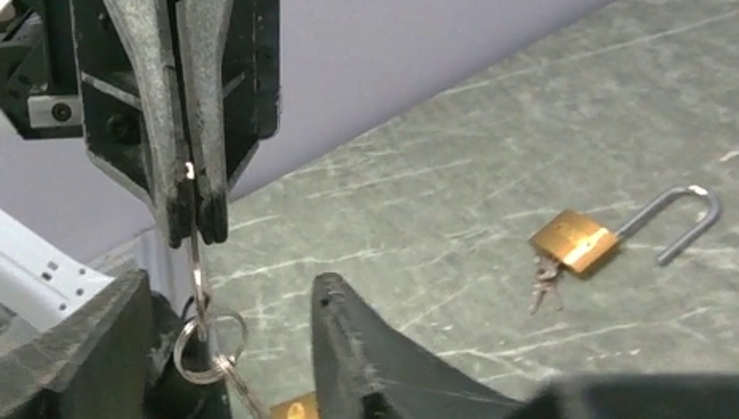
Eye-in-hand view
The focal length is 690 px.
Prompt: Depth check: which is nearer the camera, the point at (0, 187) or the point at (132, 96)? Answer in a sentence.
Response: Between the point at (132, 96) and the point at (0, 187), the nearer to the camera turns out to be the point at (132, 96).

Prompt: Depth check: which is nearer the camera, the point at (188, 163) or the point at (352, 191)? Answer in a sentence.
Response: Between the point at (352, 191) and the point at (188, 163), the nearer to the camera turns out to be the point at (188, 163).

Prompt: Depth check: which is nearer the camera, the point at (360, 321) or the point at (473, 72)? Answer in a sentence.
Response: Between the point at (473, 72) and the point at (360, 321), the nearer to the camera turns out to be the point at (360, 321).

